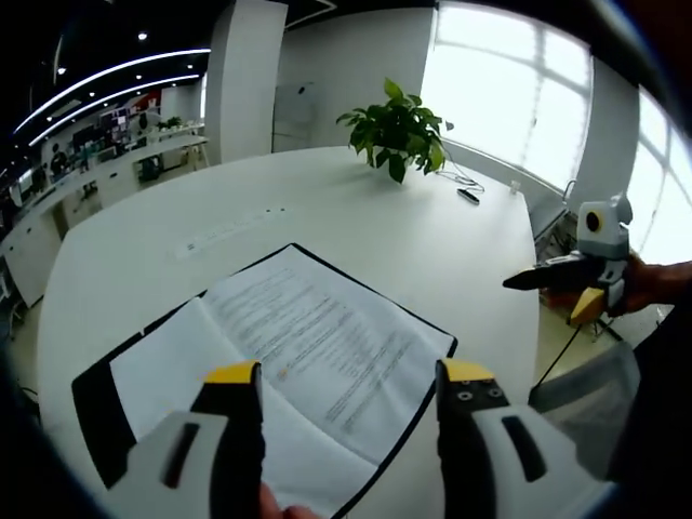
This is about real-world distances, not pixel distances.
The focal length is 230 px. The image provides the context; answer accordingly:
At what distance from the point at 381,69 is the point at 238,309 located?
9.121 ft

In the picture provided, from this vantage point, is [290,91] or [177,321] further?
[290,91]

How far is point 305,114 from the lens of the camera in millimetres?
2643

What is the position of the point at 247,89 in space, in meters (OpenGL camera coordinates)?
(-1.166, 1.951, -1.875)

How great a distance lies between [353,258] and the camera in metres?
0.395

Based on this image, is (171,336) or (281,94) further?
(281,94)

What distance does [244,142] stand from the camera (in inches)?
90.62

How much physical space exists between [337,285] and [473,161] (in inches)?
86.60

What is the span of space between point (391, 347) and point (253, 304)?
0.181m

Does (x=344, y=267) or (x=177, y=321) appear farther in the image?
(x=344, y=267)

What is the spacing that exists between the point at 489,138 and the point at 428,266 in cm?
212.8

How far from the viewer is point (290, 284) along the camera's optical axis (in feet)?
1.035

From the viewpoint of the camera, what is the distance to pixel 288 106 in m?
2.715

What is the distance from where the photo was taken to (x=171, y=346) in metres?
0.200

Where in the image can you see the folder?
(293, 346)

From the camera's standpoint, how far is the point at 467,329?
0.962 ft

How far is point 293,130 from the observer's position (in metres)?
2.917

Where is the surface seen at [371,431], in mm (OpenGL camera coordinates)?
(21, -162, -168)
